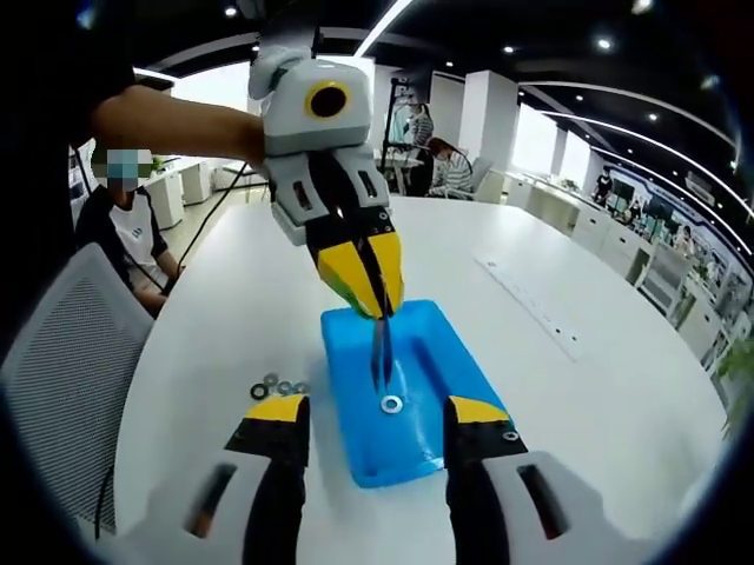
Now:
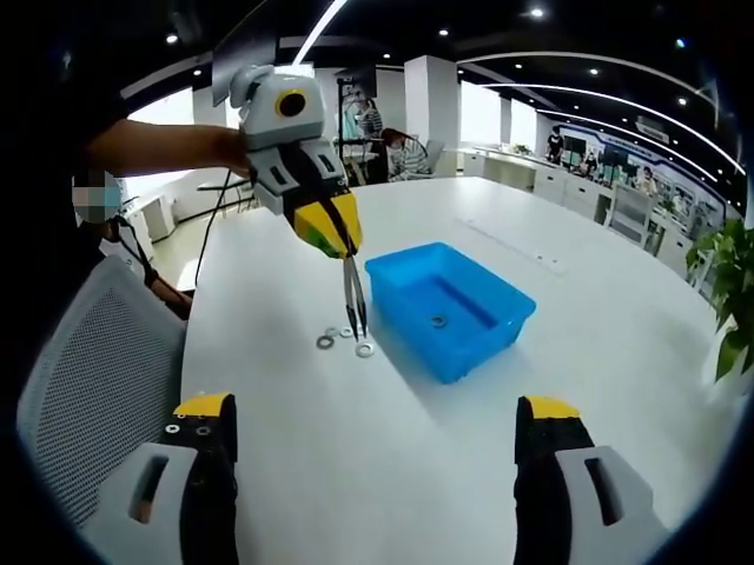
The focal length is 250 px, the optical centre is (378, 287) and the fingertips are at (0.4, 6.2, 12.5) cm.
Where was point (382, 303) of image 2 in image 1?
[331, 364]
